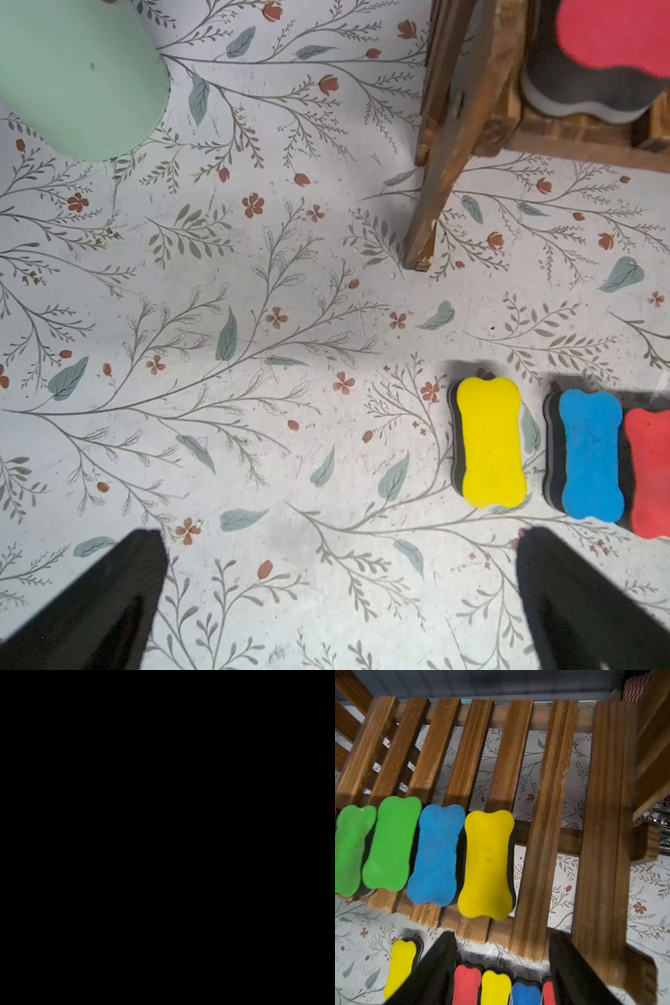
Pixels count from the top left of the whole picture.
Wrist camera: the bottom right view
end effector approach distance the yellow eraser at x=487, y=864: 47mm
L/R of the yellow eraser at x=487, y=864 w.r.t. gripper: left
